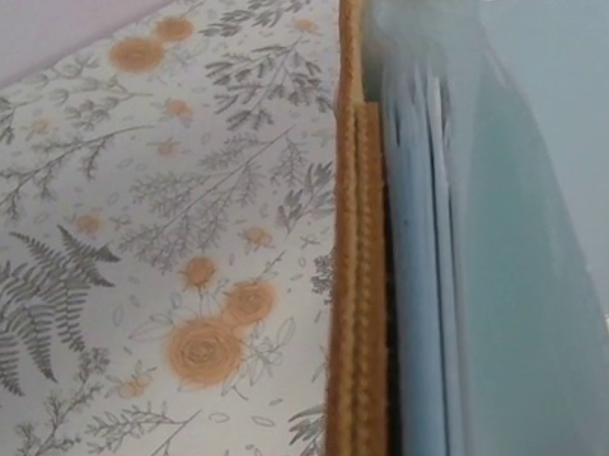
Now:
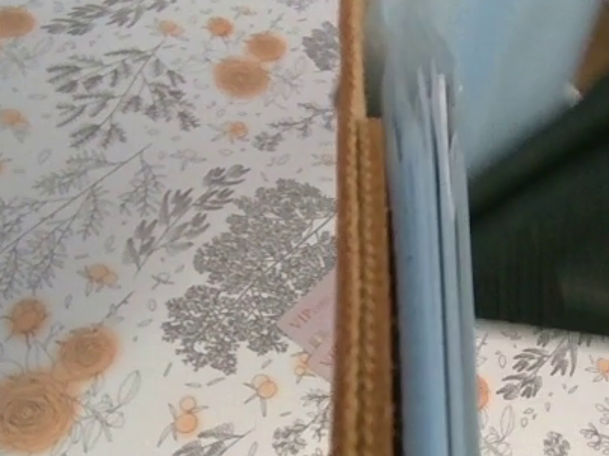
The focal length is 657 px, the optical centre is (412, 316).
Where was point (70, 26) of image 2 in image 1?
[222, 29]
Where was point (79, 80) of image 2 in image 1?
[231, 74]
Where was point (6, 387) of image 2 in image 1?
[185, 329]
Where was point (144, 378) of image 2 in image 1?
[298, 324]
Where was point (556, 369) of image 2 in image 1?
out of view
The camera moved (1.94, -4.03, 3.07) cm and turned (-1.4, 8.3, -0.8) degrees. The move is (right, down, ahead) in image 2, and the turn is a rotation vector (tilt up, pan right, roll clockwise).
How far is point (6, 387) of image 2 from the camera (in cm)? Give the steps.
Same point in image 1: (185, 329)
Lens distortion: small
Without the rotation = (185, 329) rotated by (1.4, -8.3, 0.8) degrees = (72, 309)
Shift in y = 309 - 387 = -78 px
Pixels from centre = 309 - 316 = -7 px
Depth = (focal length * move down - pixels from centre * move ahead) / shift = (657 * (-4.03) - (-7) * 3.07) / (-78) = (-2647.71 - (-21.49)) / (-78) = -2626.22 / (-78) = 33.7 cm
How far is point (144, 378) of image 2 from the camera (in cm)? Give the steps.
Same point in image 1: (298, 324)
Lens distortion: small
Without the rotation = (298, 324) rotated by (1.4, -8.3, 0.8) degrees = (197, 306)
Shift in y = 306 - 378 = -72 px
Pixels from centre = 306 - 316 = -10 px
Depth = (focal length * move down - pixels from centre * move ahead) / shift = (657 * (-4.03) - (-10) * 3.07) / (-72) = (-2647.71 - (-30.7)) / (-72) = -2617.01 / (-72) = 36.3 cm
